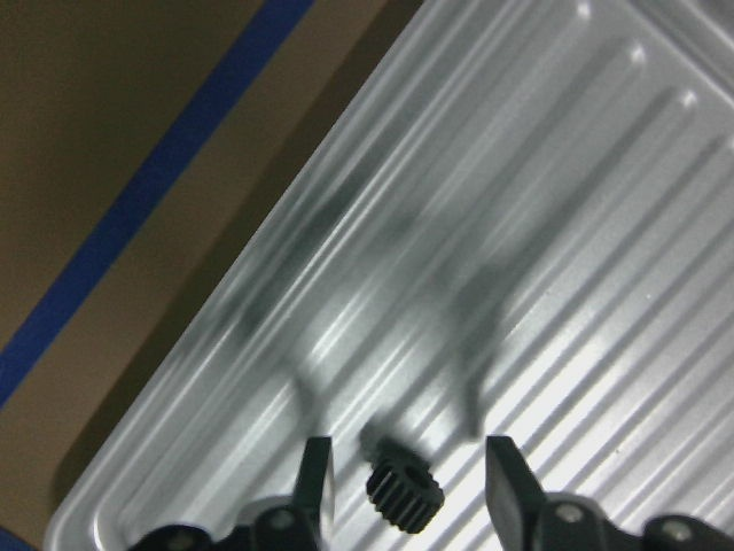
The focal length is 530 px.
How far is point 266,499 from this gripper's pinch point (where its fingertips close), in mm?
44

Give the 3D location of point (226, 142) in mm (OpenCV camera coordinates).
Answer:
(-39, -36, 147)

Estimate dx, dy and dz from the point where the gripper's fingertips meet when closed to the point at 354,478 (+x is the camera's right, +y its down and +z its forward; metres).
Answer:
(-0.016, 0.005, 0.006)

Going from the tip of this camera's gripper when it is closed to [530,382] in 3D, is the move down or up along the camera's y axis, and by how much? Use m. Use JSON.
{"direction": "up", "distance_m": 0.026}

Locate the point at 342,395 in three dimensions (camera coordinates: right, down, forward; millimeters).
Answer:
(-8, 36, 160)

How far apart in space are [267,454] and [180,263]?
6.4 centimetres

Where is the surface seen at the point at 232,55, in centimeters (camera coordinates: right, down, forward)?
(-3.7, -5.9, 14.2)

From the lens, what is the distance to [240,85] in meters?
0.143

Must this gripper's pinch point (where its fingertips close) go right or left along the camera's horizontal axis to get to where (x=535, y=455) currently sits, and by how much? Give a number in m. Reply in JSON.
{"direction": "right", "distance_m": 0.039}

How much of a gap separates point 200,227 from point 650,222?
0.127 m

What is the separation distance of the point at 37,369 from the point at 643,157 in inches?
7.32

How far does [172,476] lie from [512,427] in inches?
4.18

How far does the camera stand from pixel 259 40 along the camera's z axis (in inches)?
5.56

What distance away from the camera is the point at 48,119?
145 mm

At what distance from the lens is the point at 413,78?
0.141m

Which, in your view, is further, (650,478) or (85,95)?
(650,478)

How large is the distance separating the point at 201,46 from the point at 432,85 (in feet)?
0.205

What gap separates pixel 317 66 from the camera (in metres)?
0.142

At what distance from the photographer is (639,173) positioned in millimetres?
147

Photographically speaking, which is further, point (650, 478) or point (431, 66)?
point (650, 478)

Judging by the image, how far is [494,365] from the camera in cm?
15.8

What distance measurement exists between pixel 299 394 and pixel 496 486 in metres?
0.061

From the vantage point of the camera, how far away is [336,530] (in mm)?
170

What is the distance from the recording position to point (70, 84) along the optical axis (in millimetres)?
144
